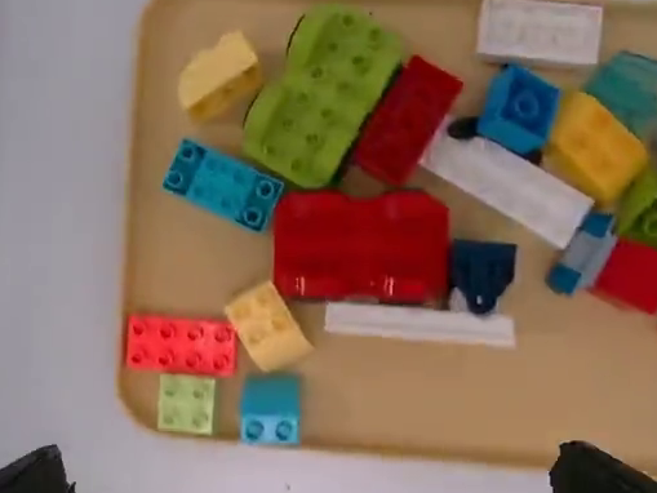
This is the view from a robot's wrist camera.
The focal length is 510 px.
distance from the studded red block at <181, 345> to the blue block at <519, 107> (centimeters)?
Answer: Close to 23 centimeters.
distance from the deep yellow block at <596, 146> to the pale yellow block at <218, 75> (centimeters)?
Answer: Close to 21 centimeters.
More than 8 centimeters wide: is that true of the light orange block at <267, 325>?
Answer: No.
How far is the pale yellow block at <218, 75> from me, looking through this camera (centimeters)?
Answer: The camera is 27 centimeters from the pale yellow block at <218, 75>.
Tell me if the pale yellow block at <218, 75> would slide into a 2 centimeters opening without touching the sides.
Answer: No.
